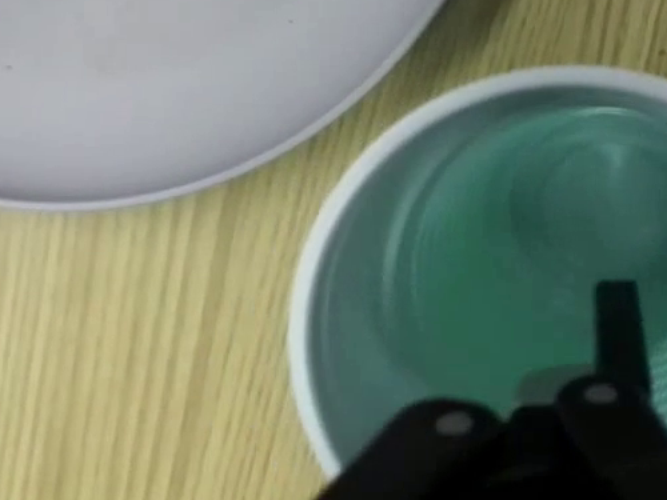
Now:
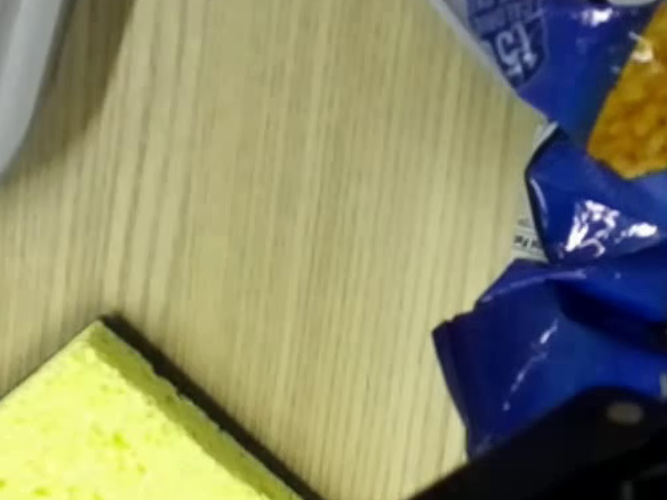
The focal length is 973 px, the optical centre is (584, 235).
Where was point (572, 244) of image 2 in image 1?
out of view
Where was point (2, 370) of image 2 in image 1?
out of view
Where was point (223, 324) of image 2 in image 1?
out of view
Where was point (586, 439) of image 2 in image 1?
on the gripper
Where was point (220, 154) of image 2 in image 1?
out of view
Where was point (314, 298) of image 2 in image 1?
out of view
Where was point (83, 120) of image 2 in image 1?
out of view
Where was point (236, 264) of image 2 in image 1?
out of view
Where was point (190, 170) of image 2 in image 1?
out of view
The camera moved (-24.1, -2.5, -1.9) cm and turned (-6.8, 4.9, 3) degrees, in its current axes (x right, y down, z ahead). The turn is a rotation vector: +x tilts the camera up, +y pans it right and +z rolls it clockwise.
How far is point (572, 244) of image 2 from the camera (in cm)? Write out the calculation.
Same point in image 1: out of view, so can't triangulate
Estimated depth ≈ 15.3 cm
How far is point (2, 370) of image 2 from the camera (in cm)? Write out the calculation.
Same point in image 1: out of view, so can't triangulate
Estimated depth ≈ 29.0 cm
